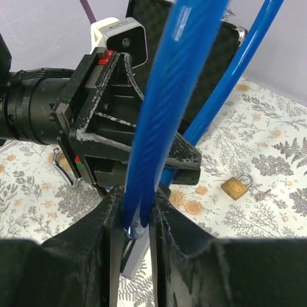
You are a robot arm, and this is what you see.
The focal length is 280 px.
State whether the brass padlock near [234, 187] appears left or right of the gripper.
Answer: right
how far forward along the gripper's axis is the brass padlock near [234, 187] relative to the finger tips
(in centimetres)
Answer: 20.0 cm
